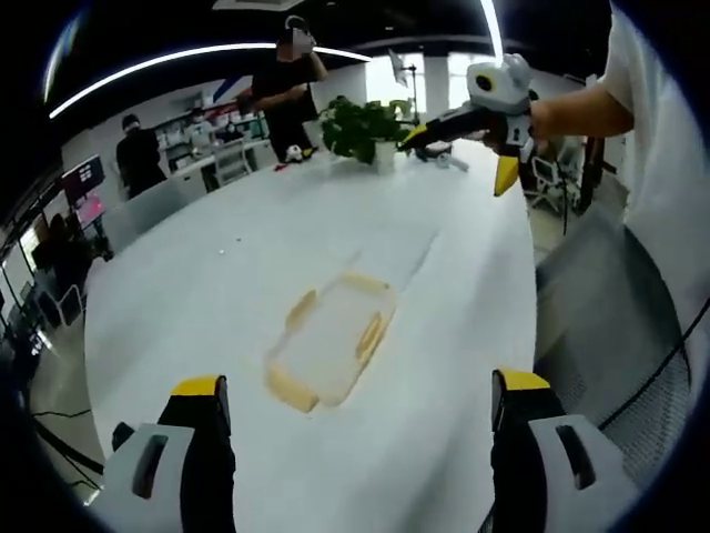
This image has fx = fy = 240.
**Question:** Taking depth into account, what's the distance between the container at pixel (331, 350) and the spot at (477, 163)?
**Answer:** 105.5 centimeters.

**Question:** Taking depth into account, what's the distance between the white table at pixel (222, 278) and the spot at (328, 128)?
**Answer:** 61.2 centimeters.

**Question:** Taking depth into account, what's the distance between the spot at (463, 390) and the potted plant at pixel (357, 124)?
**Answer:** 75.8 centimeters.

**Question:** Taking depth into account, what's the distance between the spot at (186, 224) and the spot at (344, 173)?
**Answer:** 59.1 centimeters.

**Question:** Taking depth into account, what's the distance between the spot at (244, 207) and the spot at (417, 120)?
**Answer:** 207.0 centimeters.

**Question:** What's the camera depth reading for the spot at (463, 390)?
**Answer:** 20.7 centimeters.

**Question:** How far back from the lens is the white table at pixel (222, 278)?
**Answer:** 38.2 centimeters.

